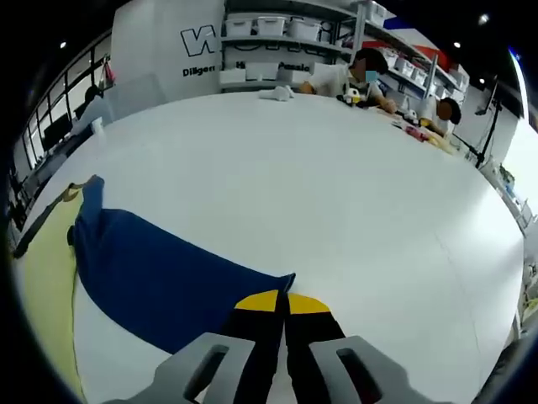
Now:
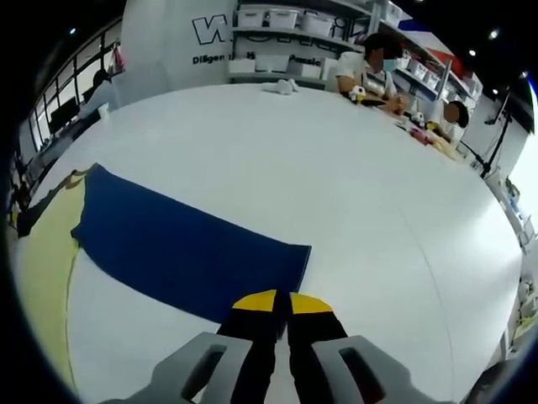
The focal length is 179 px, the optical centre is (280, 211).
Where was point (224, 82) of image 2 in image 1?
[217, 92]
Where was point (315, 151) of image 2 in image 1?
[322, 154]
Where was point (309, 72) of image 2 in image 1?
[299, 79]
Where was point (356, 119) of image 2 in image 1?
[353, 122]
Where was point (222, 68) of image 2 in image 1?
[213, 79]
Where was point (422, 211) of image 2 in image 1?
[429, 205]
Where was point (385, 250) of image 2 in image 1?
[403, 245]
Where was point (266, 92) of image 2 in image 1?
[262, 99]
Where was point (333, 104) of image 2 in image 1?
[328, 108]
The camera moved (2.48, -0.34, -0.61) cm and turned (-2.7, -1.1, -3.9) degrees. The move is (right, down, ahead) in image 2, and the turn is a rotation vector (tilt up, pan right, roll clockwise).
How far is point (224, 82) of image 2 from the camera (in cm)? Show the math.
In image 1: (217, 92)
Lens distortion: too large to triangulate
Depth by eye ≈ 184.9 cm
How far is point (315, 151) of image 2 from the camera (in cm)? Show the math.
In image 1: (322, 154)
Lens distortion: small
Without the rotation = (322, 154) rotated by (2.7, 1.1, 3.9) degrees = (331, 147)
Shift in x = 331 - 315 = 16 px
Pixels from centre = 331 - 280 = 51 px
Depth = (focal length * move right - pixels from centre * move ahead) / shift = (179 * 2.48 - 51 * (-0.61)) / 16 = (443.92 - (-31.11)) / 16 = 475.03 / 16 = 29.7 cm
